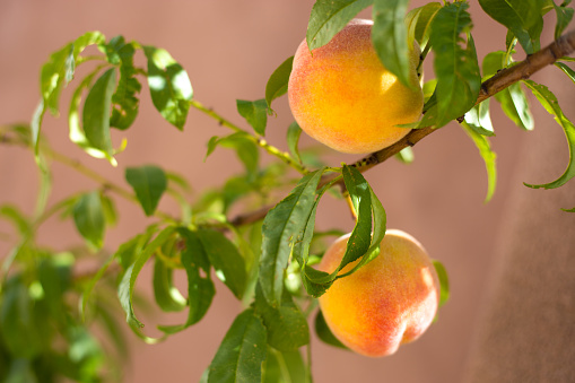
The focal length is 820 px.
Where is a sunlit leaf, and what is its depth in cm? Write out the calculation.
Position in the image: (285, 234)
Opposite edges: (263, 295), (313, 172)
Span in pixels = sqrt((313 - 263)**2 + (295 - 172)**2) = 133 px
Actual span ~ 6.7 cm
Distance from the camera = focal length * actual span / span in pixels = 820 * 6.7 / 133 = 41.3 cm
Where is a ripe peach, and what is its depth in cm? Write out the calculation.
Position in the image: (351, 93)
Opposite edges: (294, 60), (408, 129)
Span in pixels = sqrt((408 - 294)**2 + (129 - 60)**2) = 133 px
Actual span ~ 6.9 cm
Distance from the camera = focal length * actual span / span in pixels = 820 * 6.9 / 133 = 42.5 cm
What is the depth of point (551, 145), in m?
0.556
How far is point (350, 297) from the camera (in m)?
0.463
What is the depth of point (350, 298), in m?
0.463
